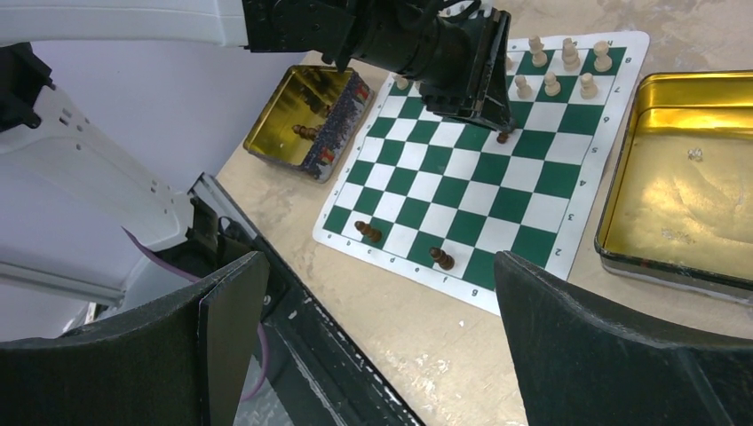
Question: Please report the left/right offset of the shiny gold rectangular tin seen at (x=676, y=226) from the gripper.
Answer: 25 centimeters to the right

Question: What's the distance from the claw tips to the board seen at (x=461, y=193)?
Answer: about 31 centimeters

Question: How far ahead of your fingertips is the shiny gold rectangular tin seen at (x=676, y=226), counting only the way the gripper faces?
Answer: about 11 centimeters

